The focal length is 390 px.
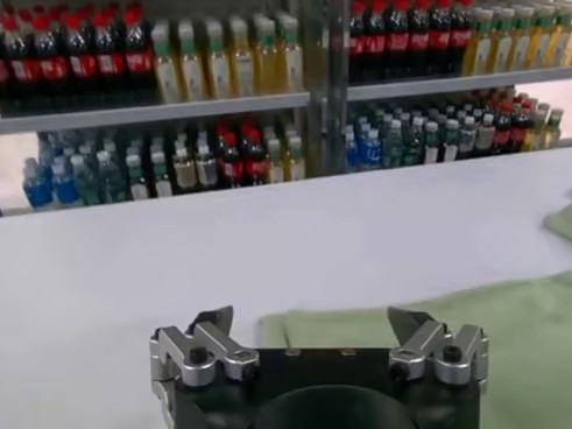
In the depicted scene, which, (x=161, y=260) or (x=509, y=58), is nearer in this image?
(x=161, y=260)

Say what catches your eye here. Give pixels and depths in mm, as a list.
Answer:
- shirt [523, 337]: 278 mm

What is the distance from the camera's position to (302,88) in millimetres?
1136

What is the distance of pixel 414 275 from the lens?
34.4 centimetres

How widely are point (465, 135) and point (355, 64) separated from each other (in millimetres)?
472

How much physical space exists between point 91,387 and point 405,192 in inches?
14.85

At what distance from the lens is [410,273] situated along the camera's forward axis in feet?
1.136

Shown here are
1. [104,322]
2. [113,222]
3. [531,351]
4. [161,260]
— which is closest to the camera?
[531,351]

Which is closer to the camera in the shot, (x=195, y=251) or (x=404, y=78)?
(x=195, y=251)

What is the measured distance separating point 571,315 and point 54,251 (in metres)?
0.472

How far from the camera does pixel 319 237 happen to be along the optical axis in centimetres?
39.8

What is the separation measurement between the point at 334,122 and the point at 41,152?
2.987 feet

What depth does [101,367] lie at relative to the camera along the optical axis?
273mm

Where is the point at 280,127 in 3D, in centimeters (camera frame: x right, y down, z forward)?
(-2.0, -30.0, 134.1)

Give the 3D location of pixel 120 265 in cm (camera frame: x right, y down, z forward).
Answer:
(-15.9, 4.9, 37.0)

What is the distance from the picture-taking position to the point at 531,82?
4.173 ft

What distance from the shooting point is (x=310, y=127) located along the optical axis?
1.194 metres

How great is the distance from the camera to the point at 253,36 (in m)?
1.091
